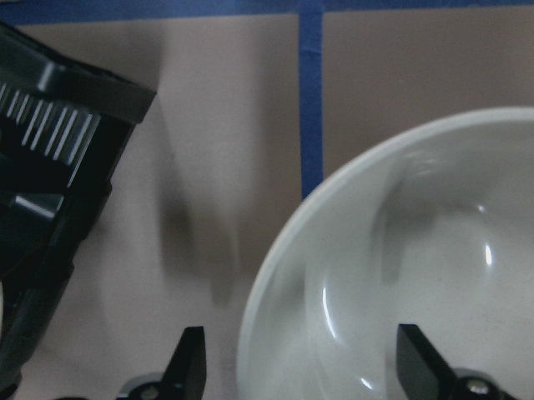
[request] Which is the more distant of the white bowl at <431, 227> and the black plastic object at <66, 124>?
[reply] I think the white bowl.
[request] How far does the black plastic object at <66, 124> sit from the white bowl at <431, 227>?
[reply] Straight line: 156 mm.
